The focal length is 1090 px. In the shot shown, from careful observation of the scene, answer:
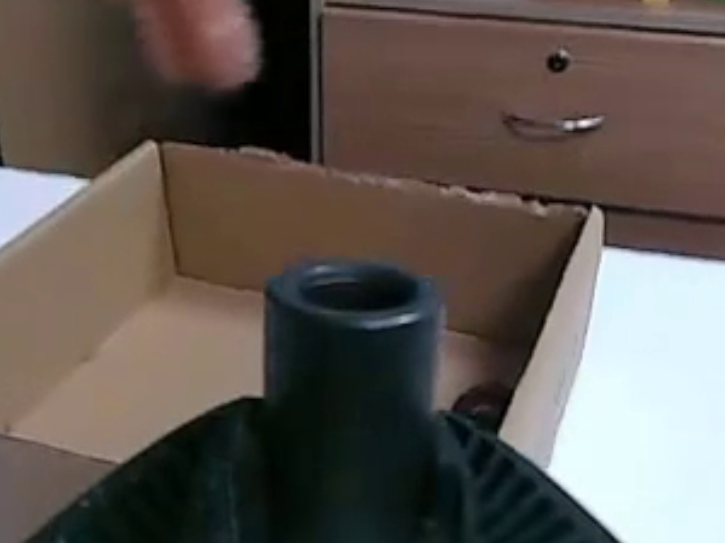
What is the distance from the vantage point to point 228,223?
0.40 meters

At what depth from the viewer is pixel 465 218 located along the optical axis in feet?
1.21

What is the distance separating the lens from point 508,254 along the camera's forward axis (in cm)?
37.0

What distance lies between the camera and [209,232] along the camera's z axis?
0.41 meters
